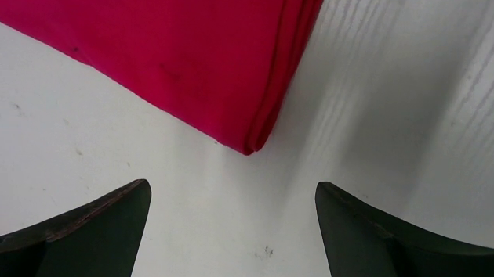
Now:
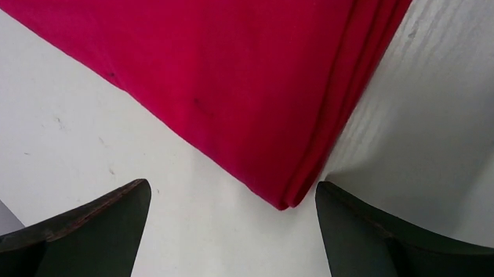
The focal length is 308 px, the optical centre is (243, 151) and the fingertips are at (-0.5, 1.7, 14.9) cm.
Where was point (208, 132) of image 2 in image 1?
[175, 94]
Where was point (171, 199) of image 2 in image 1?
[143, 171]
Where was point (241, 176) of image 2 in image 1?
[208, 130]
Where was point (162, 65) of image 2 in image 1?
[125, 34]
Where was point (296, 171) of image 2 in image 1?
[256, 119]
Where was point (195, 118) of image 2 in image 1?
[161, 83]
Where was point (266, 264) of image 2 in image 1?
[237, 216]
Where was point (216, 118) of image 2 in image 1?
[181, 80]
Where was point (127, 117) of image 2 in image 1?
[92, 93]
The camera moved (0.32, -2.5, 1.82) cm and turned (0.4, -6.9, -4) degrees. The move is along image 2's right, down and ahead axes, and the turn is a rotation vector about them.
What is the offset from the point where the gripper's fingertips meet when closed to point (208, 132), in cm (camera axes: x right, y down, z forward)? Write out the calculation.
Same point in image 1: (175, 94)
Lens distortion: small
Without the rotation = (175, 94) rotated by (-0.4, 6.9, 4) degrees = (217, 94)
Parallax in y = 94 − 132 = -38 px
Pixels from centre = 94 − 151 = -57 px
Depth = (focal length × move down − pixels from centre × move ahead) ÷ parallax = (308 × (-2.5) − (-57) × 1.82) ÷ (-38) = (-770 − (-103.74)) ÷ (-38) = -666.26 ÷ (-38) = 17.5 cm
Right of the camera = (x − centre x) × depth ÷ focal length = (208 − 243) × 17.5 ÷ 308 = -2.0 cm
Down from the camera = (y − centre y) × depth ÷ focal length = (132 − 151) × 17.5 ÷ 308 = -1.1 cm
From the fingertips = (right, down, depth) − fingertips = (-2.0, -1.1, 17.5) − (-0.5, 1.7, 14.9) = (-1.5, -2.8, 2.6) cm
If I closed now, would that point be between the fingertips? no
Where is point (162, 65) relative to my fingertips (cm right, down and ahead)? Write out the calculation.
Same point in image 1: (125, 34)
Lens distortion: small
Without the rotation = (125, 34) rotated by (-0.4, 6.9, 4) degrees = (174, 34)
Parallax in y = 34 − 65 = -31 px
Pixels from centre = 34 − 151 = -117 px
Depth = (focal length × move down − pixels from centre × move ahead) ÷ parallax = (308 × (-2.5) − (-117) × 1.82) ÷ (-31) = (-770 − (-212.94)) ÷ (-31) = -557.06 ÷ (-31) = 18.0 cm
Right of the camera = (x − centre x) × depth ÷ focal length = (162 − 243) × 18.0 ÷ 308 = -4.7 cm
Down from the camera = (y − centre y) × depth ÷ focal length = (65 − 151) × 18.0 ÷ 308 = -5.0 cm
From the fingertips = (right, down, depth) − fingertips = (-4.7, -5.0, 18.0) − (-0.5, 1.7, 14.9) = (-4.2, -6.7, 3.1) cm
If I closed now, would that point be between the fingertips? no
